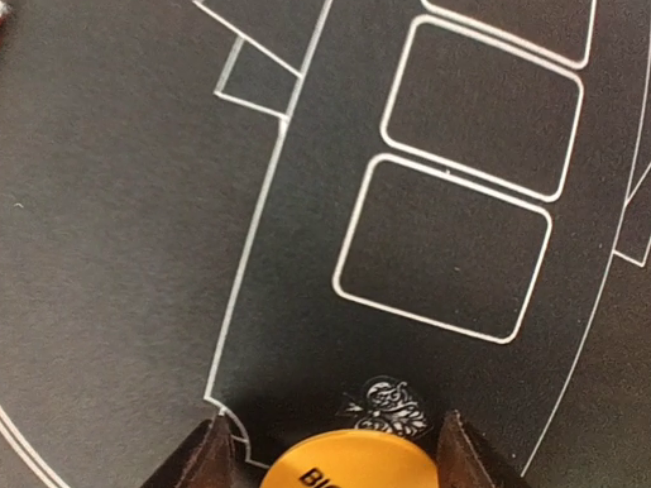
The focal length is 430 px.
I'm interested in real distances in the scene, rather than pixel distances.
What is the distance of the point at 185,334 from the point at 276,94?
6.0 centimetres

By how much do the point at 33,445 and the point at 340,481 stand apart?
9.6 cm

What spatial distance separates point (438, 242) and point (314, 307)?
31mm

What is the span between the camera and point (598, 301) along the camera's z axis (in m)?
0.094

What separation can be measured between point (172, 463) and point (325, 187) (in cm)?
6.6

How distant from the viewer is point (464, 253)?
0.311ft

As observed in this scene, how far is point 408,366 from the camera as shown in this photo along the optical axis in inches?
3.83

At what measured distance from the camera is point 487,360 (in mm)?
97

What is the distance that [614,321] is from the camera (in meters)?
0.094

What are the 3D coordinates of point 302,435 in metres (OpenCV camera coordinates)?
(-0.006, 0.047, 0.100)

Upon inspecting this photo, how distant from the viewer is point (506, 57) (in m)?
0.090

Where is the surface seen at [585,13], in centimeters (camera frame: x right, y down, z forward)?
(6.9, -6.0, 8.8)

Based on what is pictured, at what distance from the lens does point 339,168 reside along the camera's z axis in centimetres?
9.4

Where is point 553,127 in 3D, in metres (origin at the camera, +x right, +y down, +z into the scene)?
(0.055, -0.028, 0.091)

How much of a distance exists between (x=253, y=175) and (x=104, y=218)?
0.040 metres

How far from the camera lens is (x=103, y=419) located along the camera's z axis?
0.102m

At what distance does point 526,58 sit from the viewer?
0.090 metres
